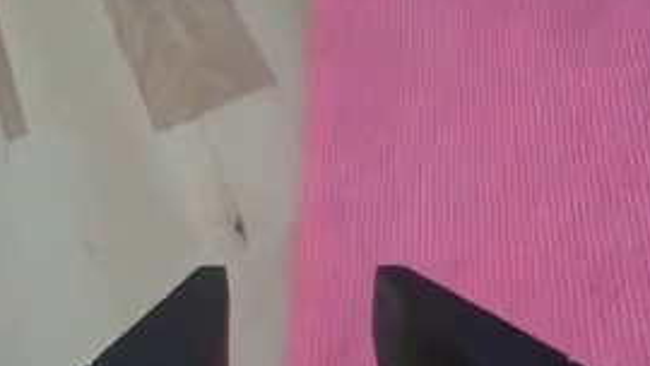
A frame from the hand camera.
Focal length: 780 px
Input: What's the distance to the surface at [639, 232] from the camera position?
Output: Approx. 224 millimeters.
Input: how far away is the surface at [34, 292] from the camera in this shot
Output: Approx. 234 millimeters.
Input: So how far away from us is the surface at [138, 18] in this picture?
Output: Approx. 299 millimeters.
